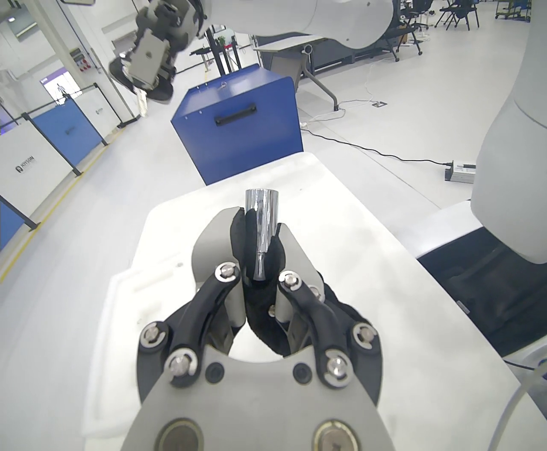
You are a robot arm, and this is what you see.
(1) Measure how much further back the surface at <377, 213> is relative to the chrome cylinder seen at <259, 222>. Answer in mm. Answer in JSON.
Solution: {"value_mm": 1093}
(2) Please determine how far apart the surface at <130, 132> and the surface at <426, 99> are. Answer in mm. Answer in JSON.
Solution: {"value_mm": 5515}
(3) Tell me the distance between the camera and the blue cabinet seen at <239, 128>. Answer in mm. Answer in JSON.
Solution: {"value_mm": 683}
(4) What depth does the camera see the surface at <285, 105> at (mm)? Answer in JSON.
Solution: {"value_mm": 661}
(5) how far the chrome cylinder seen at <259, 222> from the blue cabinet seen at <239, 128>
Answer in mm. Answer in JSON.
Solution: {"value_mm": 663}
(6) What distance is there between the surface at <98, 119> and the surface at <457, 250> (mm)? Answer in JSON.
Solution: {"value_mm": 6350}
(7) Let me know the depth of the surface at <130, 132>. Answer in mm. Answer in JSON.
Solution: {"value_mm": 4610}
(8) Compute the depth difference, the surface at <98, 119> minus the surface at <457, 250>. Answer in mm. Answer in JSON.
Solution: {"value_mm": 3858}
